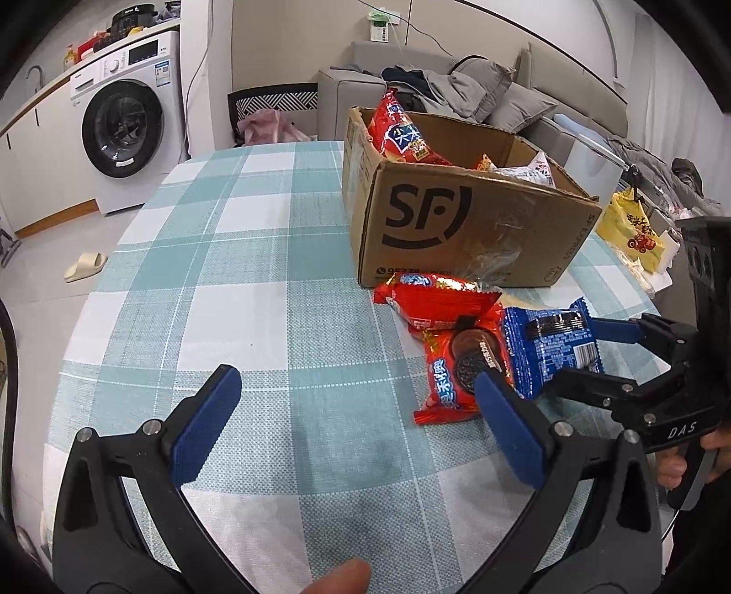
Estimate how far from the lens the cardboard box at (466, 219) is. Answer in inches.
8.6 in.
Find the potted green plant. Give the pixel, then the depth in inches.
Potted green plant not visible.
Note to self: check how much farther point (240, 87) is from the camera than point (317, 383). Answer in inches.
52.7 in.
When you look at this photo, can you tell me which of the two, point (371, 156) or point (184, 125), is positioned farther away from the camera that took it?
Point (184, 125).
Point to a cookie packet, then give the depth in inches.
(437, 303), 7.5 in
